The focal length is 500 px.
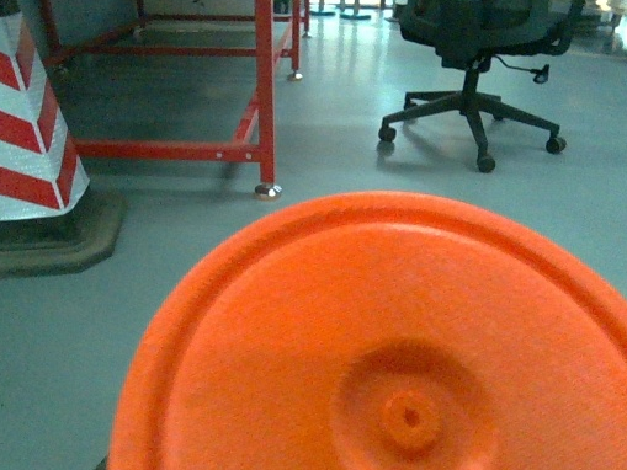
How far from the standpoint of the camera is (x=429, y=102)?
1797 mm

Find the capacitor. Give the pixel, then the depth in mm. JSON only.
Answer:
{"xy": [409, 385], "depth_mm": 75}

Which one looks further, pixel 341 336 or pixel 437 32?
pixel 437 32

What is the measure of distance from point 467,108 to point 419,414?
5.979 feet

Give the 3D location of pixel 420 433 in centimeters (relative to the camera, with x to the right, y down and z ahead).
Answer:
(1.5, 2.9, 7.1)

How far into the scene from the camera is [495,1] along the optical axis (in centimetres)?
148.5

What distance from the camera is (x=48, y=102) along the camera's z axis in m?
1.035

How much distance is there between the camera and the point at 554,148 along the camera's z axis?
176.4 centimetres

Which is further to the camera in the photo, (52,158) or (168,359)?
(52,158)

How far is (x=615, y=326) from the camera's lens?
79 millimetres

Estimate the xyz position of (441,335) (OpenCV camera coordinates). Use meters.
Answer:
(0.020, 0.016, 0.077)

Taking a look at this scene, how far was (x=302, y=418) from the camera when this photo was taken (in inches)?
2.84

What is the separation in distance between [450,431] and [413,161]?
1638mm

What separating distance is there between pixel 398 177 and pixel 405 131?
0.449 meters

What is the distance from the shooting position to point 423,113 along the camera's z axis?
70.34 inches

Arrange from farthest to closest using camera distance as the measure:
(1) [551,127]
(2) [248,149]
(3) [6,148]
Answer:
(1) [551,127] > (2) [248,149] > (3) [6,148]

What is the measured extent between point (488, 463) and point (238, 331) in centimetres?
4.2

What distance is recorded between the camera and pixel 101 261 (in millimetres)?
1109
